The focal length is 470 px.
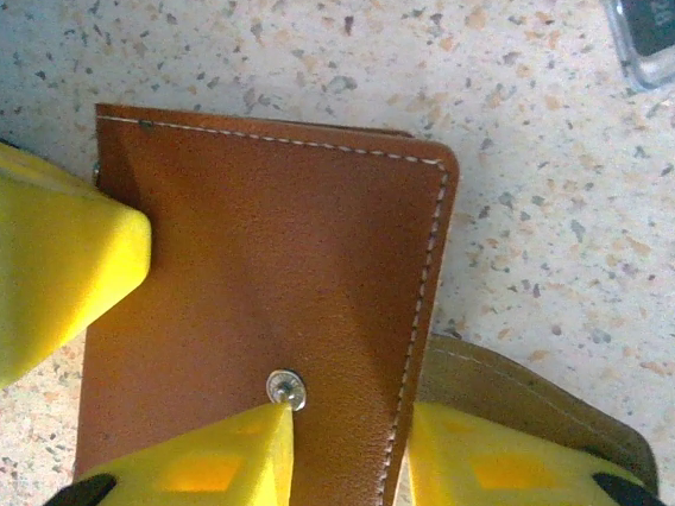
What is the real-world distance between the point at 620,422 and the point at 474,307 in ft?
0.127

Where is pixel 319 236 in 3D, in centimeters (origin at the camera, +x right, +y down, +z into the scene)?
(-0.3, -0.3, 8.7)

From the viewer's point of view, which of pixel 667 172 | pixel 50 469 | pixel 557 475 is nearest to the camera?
pixel 557 475

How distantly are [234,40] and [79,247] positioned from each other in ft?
0.181

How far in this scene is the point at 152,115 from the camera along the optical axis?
0.315 feet

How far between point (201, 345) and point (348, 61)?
6.8cm

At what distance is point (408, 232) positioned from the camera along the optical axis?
0.082 meters

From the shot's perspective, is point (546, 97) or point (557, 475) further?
point (546, 97)

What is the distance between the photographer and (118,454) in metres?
0.112

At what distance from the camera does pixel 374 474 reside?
0.091 m

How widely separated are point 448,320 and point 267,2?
0.257 feet

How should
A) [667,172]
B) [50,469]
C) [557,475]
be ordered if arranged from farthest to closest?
[50,469] → [667,172] → [557,475]

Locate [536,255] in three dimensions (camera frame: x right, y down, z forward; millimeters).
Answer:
(41, 1, 95)

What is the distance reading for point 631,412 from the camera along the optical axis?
0.095m

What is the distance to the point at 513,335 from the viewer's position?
98mm

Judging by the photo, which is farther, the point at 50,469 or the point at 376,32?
the point at 50,469

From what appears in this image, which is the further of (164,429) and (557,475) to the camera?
(164,429)

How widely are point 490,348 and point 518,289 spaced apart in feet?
0.047

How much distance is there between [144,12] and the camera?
105mm

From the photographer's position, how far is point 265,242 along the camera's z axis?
0.299 feet

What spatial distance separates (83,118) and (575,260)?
0.382ft

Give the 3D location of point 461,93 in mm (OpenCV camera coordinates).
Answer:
(25, -32, 93)

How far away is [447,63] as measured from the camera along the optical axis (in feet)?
0.305
